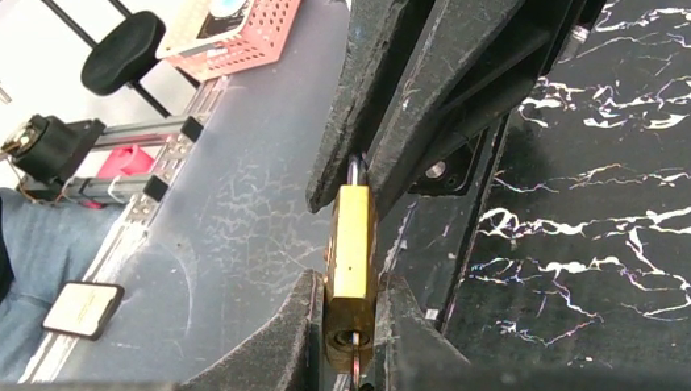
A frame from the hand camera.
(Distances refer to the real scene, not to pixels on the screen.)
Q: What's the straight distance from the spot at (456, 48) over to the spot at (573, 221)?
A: 33.6 cm
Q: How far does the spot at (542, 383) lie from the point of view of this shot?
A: 3.2 cm
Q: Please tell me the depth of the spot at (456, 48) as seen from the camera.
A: 13.4 cm
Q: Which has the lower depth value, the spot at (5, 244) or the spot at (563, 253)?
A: The spot at (563, 253)
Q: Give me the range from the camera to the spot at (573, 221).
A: 42.9 cm
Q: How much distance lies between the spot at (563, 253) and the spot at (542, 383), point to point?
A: 41.6 cm
